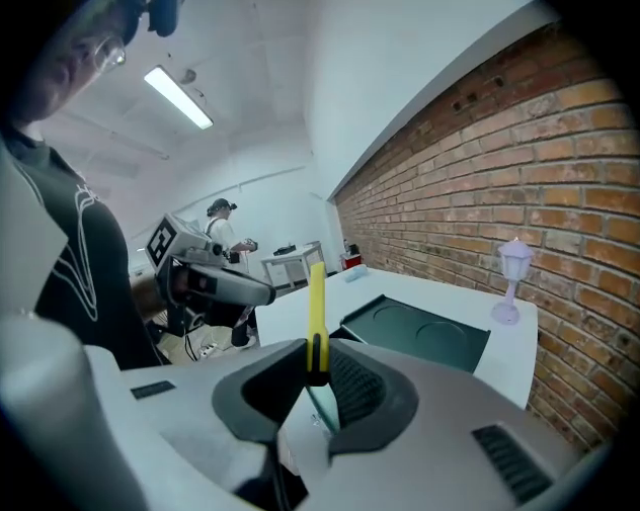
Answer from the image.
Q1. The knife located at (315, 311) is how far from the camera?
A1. about 116 millimeters

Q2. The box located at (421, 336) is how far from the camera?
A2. about 203 millimeters

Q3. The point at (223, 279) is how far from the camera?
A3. about 147 millimeters

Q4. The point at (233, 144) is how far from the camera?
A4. about 2156 millimeters

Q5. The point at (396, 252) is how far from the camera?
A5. about 1030 millimeters

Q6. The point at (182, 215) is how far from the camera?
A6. about 2290 millimeters

